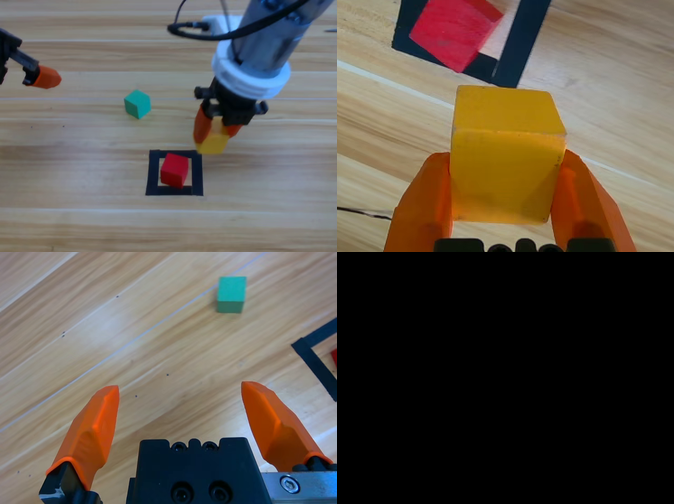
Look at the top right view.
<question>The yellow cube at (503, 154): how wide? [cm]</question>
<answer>3.9cm</answer>
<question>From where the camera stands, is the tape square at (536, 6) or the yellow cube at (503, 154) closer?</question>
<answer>the yellow cube</answer>
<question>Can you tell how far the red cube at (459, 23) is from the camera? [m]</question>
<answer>0.213m</answer>
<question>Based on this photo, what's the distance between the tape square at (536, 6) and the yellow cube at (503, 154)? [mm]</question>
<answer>152mm</answer>
